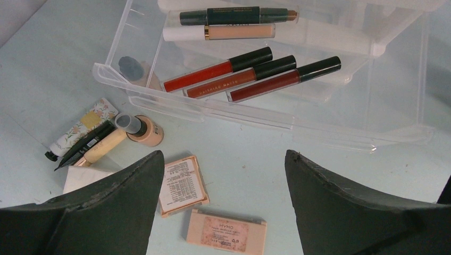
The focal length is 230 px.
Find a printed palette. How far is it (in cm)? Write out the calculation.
Position in the image: (226, 232)
Endpoints: (188, 225), (265, 238)
Span in pixels = sqrt((265 - 188)^2 + (238 - 225)^2) = 78 px
Real span: about 10.5 cm
Distance = focal length * real span / span in pixels = 230 * 10.5 / 78 = 31.0 cm
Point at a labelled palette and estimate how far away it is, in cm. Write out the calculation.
Position in the image: (183, 185)
Endpoints: (170, 162), (186, 208)
Span in pixels = sqrt((186 - 170)^2 + (208 - 162)^2) = 49 px
Real span: about 6.7 cm
Distance = focal length * real span / span in pixels = 230 * 6.7 / 49 = 31.4 cm
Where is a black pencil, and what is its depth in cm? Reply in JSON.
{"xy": [85, 145], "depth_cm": 33.2}
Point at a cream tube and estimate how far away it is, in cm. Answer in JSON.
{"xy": [103, 147], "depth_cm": 33.1}
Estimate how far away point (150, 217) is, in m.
0.122
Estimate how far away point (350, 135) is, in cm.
33.9
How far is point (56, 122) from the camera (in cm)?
35.8
